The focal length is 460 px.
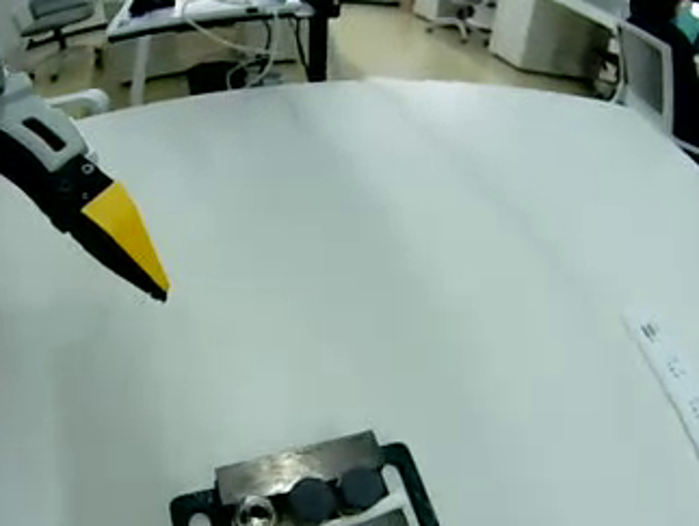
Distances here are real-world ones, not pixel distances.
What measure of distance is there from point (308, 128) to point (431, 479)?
39.6 cm

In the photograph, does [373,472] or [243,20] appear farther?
[243,20]

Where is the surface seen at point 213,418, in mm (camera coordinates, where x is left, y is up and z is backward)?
(79, -92, -252)

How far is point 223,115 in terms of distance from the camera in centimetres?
52.4

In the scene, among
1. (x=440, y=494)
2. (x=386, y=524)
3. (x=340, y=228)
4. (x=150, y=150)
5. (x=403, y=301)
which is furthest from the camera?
(x=150, y=150)

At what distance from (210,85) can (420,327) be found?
1.63 m

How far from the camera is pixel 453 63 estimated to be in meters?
2.76

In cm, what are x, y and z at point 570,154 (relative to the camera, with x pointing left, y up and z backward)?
(-31.1, 15.5, -57.5)

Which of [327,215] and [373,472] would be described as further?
[327,215]

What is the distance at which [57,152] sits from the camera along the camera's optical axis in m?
0.16

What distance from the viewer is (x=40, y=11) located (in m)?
2.39

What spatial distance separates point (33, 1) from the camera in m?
2.32

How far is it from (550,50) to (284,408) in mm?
3400

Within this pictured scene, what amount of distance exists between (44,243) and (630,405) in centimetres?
50.8

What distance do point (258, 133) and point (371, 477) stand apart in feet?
1.34

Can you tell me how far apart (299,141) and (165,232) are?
19.3 centimetres

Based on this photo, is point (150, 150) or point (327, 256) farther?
point (150, 150)

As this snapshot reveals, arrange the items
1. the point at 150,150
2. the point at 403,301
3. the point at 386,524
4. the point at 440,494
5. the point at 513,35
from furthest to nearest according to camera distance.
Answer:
the point at 513,35 > the point at 150,150 > the point at 403,301 > the point at 440,494 > the point at 386,524

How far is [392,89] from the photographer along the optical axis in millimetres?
629

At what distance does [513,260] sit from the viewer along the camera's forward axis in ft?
1.29

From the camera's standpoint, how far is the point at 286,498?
0.564 feet

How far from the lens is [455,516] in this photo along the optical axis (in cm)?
22.9

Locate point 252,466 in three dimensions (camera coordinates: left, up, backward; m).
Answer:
(0.042, -0.093, -0.193)
